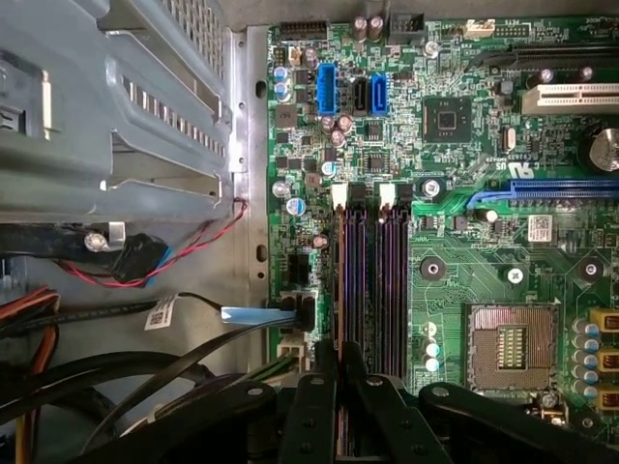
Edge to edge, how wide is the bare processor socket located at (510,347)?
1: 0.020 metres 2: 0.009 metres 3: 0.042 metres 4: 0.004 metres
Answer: 3
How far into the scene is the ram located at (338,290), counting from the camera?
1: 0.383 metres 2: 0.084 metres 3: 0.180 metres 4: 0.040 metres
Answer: 3
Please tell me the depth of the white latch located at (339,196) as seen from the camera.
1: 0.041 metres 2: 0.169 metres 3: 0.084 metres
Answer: 2
